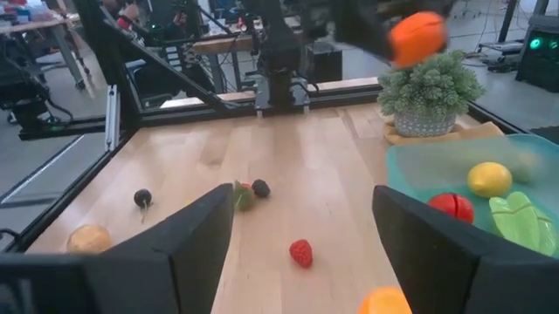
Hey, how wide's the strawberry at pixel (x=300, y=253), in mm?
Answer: 23 millimetres
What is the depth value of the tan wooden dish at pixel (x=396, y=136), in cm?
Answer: 47.7 centimetres
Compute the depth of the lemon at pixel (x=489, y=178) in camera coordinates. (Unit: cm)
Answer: 33.1 centimetres
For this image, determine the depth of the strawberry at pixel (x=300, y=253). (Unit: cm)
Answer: 29.6 centimetres
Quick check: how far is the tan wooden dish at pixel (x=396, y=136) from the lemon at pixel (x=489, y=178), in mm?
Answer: 165 millimetres
